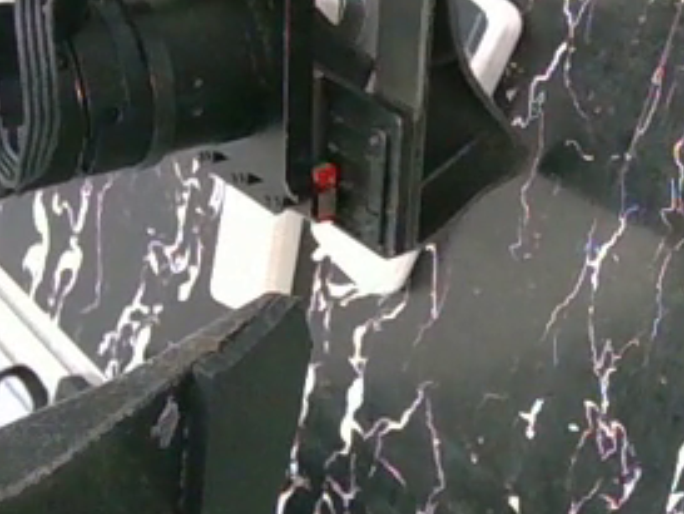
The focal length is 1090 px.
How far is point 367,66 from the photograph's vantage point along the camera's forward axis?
13.40 inches

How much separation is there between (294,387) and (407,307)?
309 mm

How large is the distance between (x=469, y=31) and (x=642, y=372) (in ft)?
0.479

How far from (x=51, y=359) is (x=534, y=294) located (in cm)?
38.3

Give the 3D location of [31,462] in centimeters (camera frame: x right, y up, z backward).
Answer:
(-2.4, -1.6, -9.6)

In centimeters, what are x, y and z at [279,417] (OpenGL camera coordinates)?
(-0.7, -2.0, -14.7)

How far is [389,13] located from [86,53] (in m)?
0.082

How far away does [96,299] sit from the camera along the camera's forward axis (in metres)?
0.660

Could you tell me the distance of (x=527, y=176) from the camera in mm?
409

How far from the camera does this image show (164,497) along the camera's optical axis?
0.357ft

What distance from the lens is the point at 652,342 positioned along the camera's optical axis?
0.367 metres

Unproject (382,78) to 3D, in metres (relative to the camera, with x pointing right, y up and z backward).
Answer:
(0.013, 0.053, -0.329)

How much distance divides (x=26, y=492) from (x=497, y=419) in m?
0.349

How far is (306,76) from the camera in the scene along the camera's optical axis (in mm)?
333

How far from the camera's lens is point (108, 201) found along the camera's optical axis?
649 mm

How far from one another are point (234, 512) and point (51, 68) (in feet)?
0.590

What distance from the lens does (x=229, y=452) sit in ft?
0.415

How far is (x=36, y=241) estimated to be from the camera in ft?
2.349
